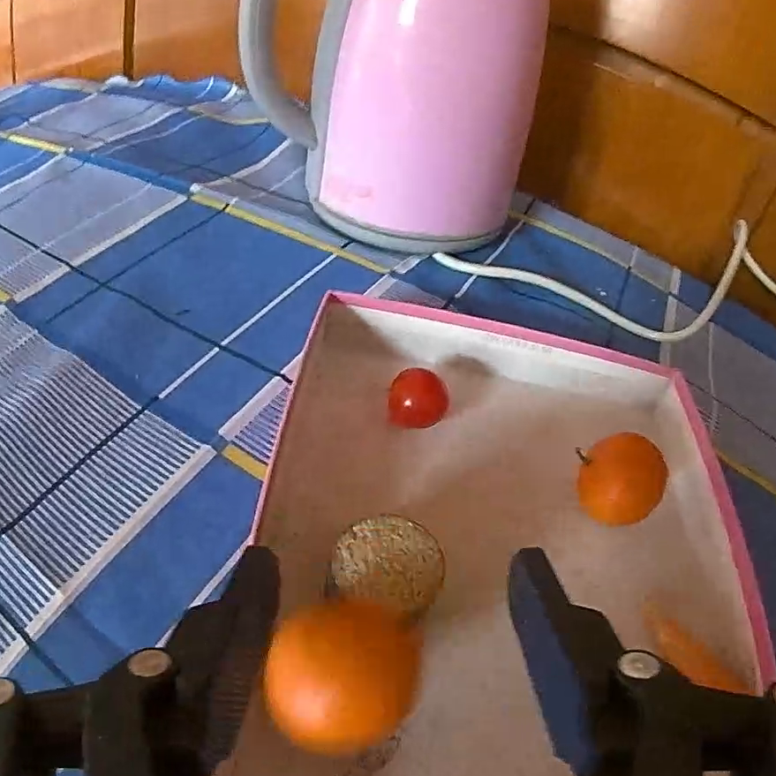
**Question:** After rotating the image 360 degrees, is the small red tomato-like fruit located at (418,398) on the left or right of the smaller orange fruit located at (621,478)?
**Answer:** left

**Question:** In a swap of the pink electric kettle and the smaller orange fruit located at (621,478), is the smaller orange fruit located at (621,478)'s trip across the image toward the right or left?
**Answer:** left

**Question:** Treating the image as a 2D array with row 0 at the bottom, is the pink electric kettle in a lower-numbered row than the smaller orange fruit located at (621,478)?
**Answer:** no

